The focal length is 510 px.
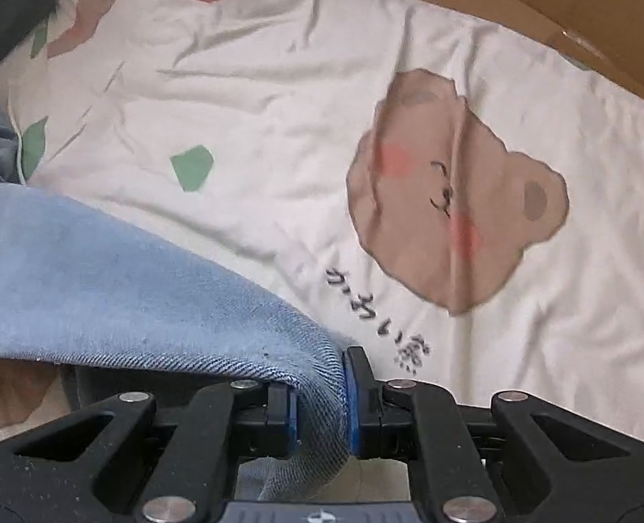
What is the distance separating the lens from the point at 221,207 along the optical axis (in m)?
0.440

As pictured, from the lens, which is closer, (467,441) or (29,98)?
(467,441)

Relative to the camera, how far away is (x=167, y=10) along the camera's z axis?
1.747 feet

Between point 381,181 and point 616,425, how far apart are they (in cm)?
27.3

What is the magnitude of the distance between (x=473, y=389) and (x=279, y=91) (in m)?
0.331

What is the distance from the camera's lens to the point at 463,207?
1.323ft

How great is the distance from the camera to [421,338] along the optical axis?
1.197 feet

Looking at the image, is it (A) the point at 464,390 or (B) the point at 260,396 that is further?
(A) the point at 464,390

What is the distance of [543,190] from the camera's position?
398mm

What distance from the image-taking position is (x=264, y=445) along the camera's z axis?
94 mm

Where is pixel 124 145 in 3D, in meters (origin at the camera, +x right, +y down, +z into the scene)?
(-0.204, -0.118, 0.489)

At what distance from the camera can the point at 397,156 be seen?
43.3cm

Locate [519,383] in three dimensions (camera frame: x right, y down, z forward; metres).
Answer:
(0.140, 0.088, 0.338)

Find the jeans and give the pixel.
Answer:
(69, 284)

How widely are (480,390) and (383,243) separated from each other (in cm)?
13.7

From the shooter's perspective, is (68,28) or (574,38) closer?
(574,38)

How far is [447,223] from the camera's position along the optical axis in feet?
1.309

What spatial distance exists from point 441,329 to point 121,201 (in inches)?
12.35
